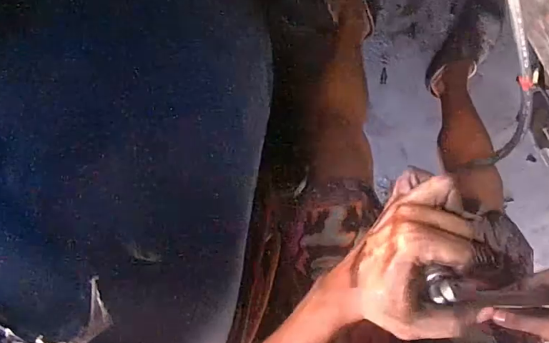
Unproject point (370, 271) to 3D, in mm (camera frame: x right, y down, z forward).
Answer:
(68, 75, 314)

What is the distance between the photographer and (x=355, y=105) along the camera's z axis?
2.561 ft

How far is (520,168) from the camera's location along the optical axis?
1.345 meters

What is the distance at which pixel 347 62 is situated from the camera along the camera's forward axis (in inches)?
32.38

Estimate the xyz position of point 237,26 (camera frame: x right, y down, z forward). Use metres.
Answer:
(-0.074, -0.254, 0.754)

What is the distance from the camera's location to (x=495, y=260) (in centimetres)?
54.1

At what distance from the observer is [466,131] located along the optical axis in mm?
874

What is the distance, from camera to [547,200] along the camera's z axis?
147.3cm

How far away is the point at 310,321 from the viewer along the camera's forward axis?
0.344 m

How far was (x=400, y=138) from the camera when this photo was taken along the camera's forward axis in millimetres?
1366

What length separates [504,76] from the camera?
989 mm

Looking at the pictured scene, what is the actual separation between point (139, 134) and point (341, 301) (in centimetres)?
38.5

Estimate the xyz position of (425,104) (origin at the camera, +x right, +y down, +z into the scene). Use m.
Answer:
(0.433, -0.192, 1.207)
